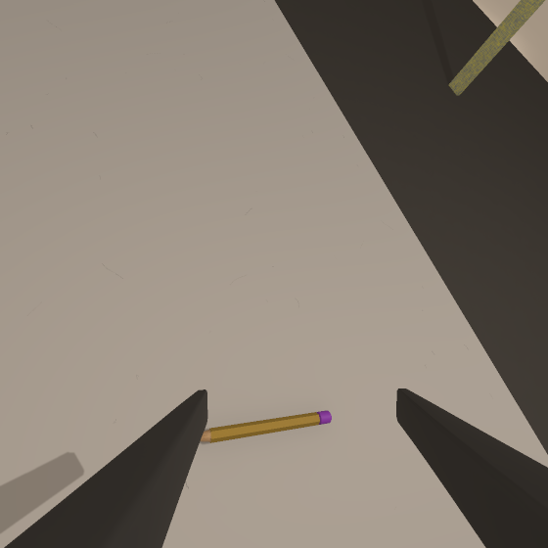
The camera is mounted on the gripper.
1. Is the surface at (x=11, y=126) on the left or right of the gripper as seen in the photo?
left
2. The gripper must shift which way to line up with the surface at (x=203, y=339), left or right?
left
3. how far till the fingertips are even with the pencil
0.082 m
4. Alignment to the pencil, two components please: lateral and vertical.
left: 0.014 m; down: 0.051 m
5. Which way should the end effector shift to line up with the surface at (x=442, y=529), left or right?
right
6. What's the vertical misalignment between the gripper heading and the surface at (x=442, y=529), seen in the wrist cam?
down: 0.125 m
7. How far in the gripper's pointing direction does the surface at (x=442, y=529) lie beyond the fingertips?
0.095 m
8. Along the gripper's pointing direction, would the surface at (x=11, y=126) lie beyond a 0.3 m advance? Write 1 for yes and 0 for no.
0
